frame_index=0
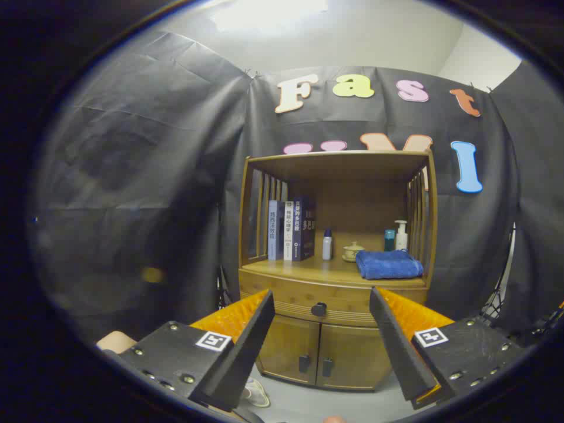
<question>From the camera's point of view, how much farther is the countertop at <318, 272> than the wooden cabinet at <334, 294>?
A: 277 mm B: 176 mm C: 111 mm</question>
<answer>C</answer>
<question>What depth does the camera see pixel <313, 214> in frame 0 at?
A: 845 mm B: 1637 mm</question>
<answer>A</answer>
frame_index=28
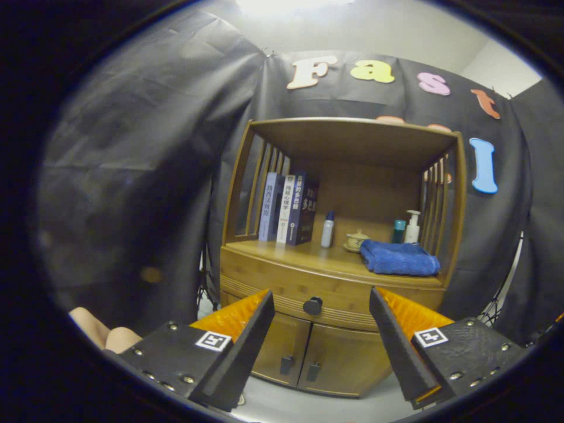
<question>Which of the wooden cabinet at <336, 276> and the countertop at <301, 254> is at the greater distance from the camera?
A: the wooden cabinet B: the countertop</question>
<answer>B</answer>
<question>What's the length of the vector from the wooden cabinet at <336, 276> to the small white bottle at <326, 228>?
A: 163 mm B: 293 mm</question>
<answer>B</answer>
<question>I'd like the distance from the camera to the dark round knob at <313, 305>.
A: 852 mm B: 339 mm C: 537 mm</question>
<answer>B</answer>
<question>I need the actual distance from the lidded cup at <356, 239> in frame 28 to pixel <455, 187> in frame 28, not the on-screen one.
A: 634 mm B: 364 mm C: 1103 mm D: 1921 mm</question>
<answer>B</answer>
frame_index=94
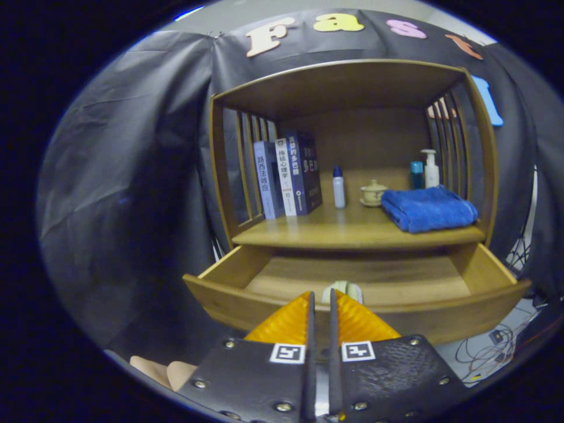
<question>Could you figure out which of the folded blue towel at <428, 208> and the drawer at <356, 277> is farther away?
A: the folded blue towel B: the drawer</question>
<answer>B</answer>
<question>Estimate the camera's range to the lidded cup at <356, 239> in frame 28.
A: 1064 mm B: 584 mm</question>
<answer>B</answer>
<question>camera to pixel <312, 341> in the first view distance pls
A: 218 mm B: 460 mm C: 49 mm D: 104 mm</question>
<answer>B</answer>
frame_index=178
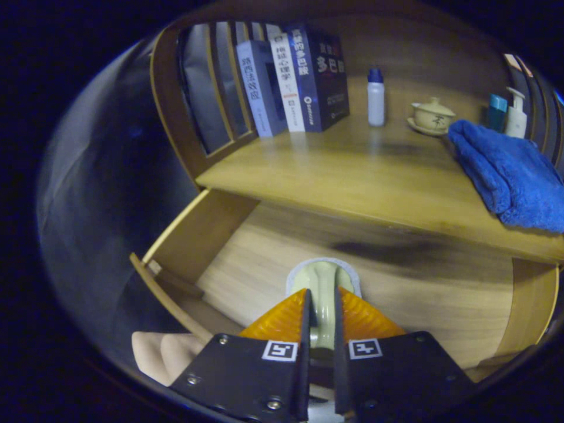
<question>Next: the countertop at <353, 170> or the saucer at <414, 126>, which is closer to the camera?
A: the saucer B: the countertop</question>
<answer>B</answer>
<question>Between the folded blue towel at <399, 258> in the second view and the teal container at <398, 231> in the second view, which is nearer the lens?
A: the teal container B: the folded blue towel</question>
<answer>B</answer>
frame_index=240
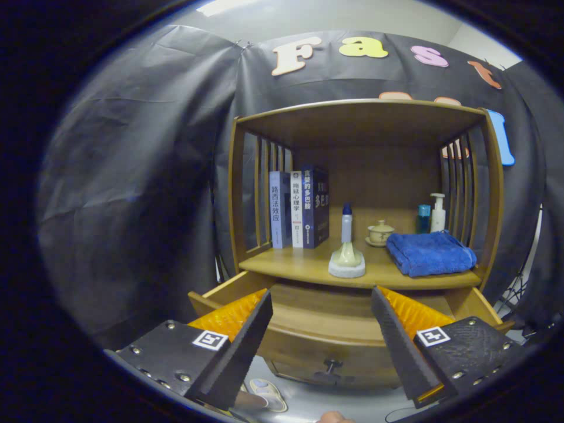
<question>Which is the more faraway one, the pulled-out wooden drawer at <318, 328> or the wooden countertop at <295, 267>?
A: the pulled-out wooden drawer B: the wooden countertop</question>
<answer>B</answer>
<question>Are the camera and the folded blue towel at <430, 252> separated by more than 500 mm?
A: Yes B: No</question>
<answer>B</answer>
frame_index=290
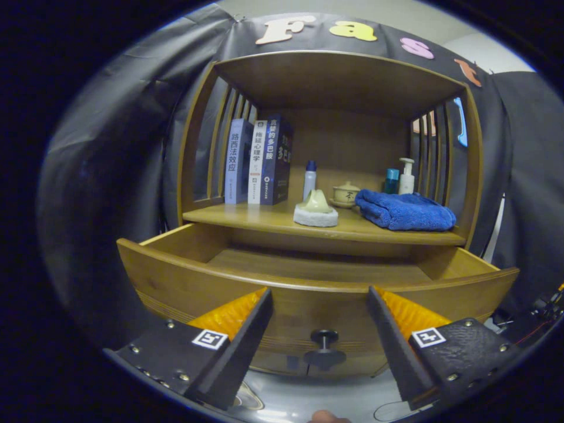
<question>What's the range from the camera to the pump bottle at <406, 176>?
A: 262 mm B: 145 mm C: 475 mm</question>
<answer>C</answer>
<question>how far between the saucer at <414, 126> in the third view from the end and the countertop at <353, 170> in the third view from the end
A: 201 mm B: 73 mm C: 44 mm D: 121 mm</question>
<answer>A</answer>
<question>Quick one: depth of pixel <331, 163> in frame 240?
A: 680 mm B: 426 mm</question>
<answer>A</answer>
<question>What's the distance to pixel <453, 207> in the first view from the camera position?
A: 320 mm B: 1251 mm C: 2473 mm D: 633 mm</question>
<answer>D</answer>
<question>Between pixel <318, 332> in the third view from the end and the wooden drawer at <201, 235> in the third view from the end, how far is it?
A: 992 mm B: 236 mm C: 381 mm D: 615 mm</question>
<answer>B</answer>
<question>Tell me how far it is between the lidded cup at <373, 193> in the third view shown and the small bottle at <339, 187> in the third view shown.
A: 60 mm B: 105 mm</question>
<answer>B</answer>
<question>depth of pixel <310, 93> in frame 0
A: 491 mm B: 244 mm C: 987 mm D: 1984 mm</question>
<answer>C</answer>
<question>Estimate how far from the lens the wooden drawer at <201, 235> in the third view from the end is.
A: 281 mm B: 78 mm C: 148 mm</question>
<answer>A</answer>
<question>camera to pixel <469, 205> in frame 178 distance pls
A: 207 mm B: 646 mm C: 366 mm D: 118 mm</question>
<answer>D</answer>
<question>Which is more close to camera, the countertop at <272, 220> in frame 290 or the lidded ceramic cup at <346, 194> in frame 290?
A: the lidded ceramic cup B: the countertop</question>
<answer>B</answer>
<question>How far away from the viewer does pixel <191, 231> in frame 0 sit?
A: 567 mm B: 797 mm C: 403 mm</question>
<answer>B</answer>
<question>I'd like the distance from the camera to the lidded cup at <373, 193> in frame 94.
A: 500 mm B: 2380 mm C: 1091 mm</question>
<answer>A</answer>
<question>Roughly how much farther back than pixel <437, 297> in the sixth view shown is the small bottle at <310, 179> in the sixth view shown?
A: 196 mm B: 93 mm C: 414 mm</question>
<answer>C</answer>
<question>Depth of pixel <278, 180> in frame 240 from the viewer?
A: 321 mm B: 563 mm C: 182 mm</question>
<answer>B</answer>
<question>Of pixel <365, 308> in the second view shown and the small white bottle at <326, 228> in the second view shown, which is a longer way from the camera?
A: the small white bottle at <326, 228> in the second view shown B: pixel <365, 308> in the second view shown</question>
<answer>A</answer>
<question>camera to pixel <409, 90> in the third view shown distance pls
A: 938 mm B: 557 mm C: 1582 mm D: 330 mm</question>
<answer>D</answer>
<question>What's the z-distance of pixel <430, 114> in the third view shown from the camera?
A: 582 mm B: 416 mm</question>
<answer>B</answer>
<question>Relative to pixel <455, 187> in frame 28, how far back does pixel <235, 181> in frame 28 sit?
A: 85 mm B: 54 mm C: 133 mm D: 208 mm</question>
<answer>D</answer>
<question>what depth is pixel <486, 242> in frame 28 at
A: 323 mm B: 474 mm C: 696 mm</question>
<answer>B</answer>
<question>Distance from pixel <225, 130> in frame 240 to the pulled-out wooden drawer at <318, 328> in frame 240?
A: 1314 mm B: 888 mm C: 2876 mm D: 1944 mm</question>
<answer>B</answer>
